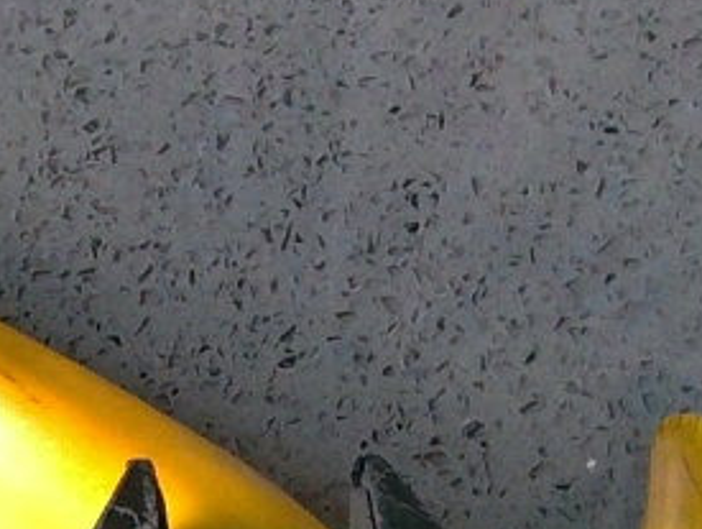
(1) Please compare pixel <422, 527> and pixel <179, 24> and say which is nearer to the camera.
Options: pixel <422, 527> | pixel <179, 24>
Solution: pixel <422, 527>
(2) Kindly provide the distance between pixel <422, 527> and pixel <179, 24>.
Options: 19 centimetres | 13 centimetres | 6 centimetres | 9 centimetres
Solution: 13 centimetres
(3) What distance is pixel <491, 205> from the camera at?
Options: 19 centimetres | 10 centimetres
Solution: 19 centimetres
(4) How far back from the lens is pixel <215, 62>?
Options: 8 centimetres | 12 centimetres | 19 centimetres
Solution: 19 centimetres
